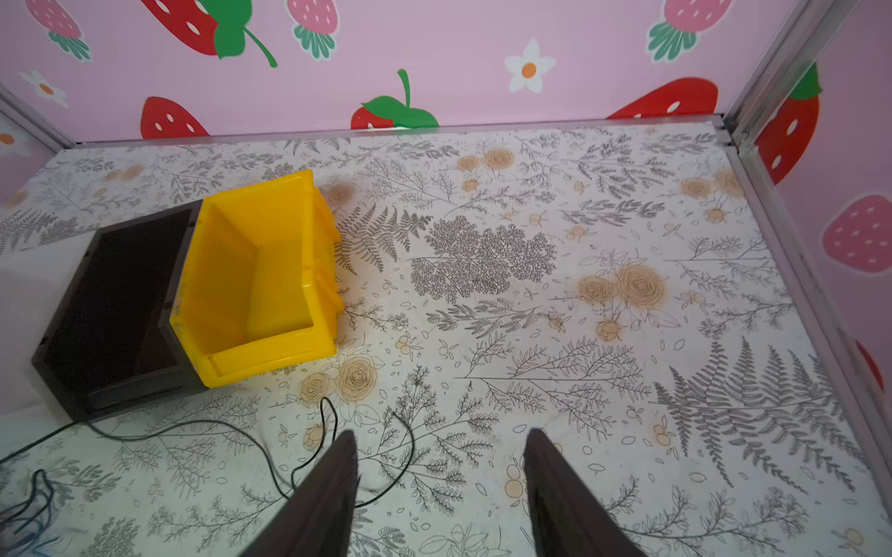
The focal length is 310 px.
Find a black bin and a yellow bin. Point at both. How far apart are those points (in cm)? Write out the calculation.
Black bin: pixel (109, 360), depth ≈ 30.7 cm
Yellow bin: pixel (258, 304), depth ≈ 34.8 cm
Gap in the image plane ≈ 13.2 cm
Depth gap = 34.8 - 30.7 = 4.1 cm
Distance = √(gap in the image plane² + depth gap²) = √(13.2² + 4.1²) = 13.8 cm
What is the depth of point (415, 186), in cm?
40.9
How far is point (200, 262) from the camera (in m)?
0.295
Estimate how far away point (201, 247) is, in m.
0.299
